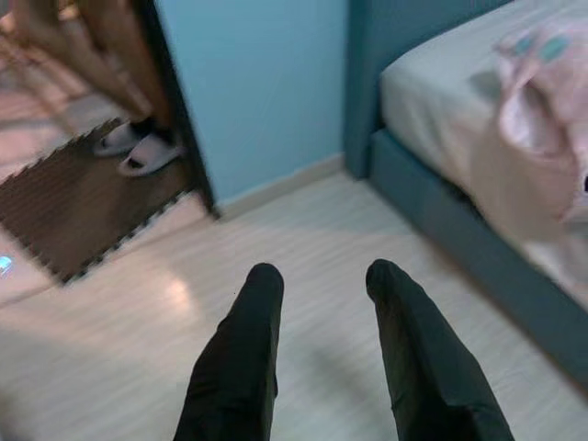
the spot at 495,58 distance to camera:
73.4cm
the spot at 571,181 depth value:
52.3cm
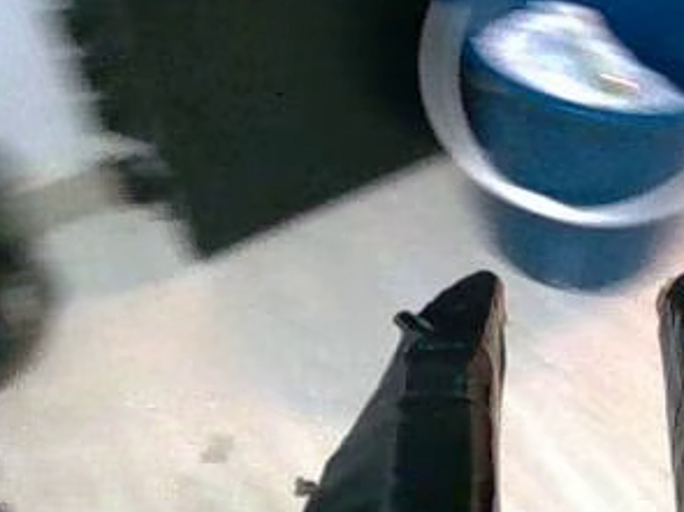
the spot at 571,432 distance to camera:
85.0cm
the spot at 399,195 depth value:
102.6cm
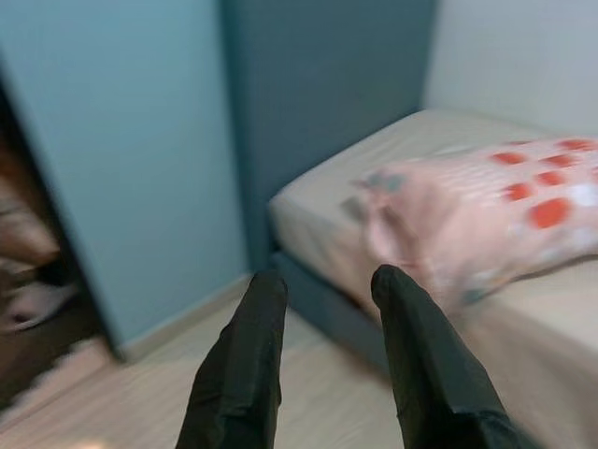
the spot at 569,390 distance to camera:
56.5cm
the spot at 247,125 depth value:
87.1cm
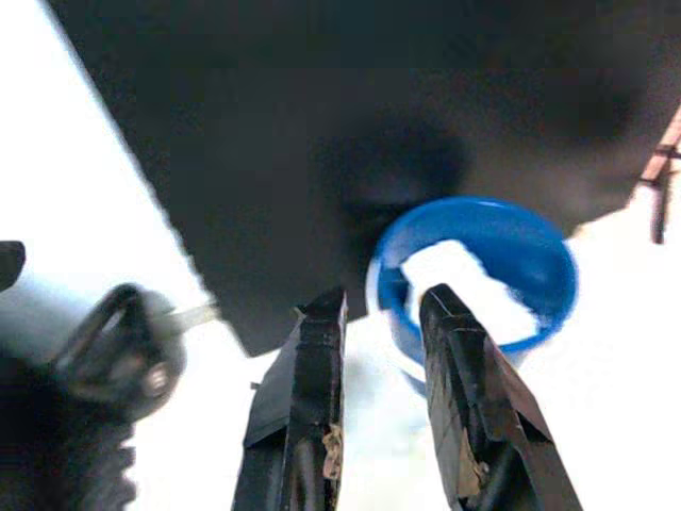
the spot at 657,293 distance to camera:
87.0cm
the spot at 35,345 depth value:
81.2cm
